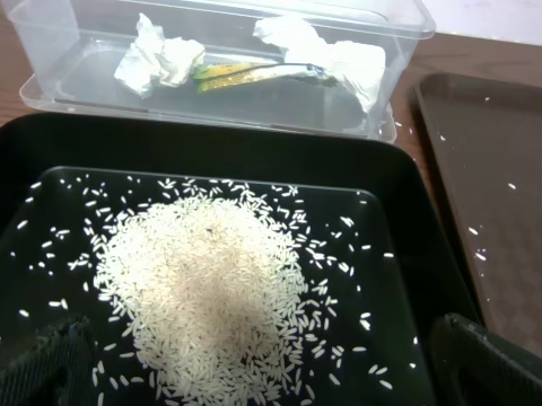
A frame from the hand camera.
Operator: Quick one: depth of the point at (393, 320)? [centimetres] A rough figure will do.
Robot: 21 centimeters
Operator: Tell me the distance from the viewpoint to the point at (88, 56). [centimetres] A rough figure will do.
Robot: 29 centimeters
Operator: Can you estimate how far the point at (369, 212) is from the point at (364, 156)? [centimetres] A rough figure will do.
Robot: 4 centimeters
Operator: Can you measure the point at (503, 308) to the point at (438, 88)? [centimetres] A rough figure will do.
Robot: 25 centimeters
Operator: How much farther into the scene does the point at (369, 212) lie than the point at (503, 308)? [centimetres] A rough figure will do.
Robot: 5 centimeters
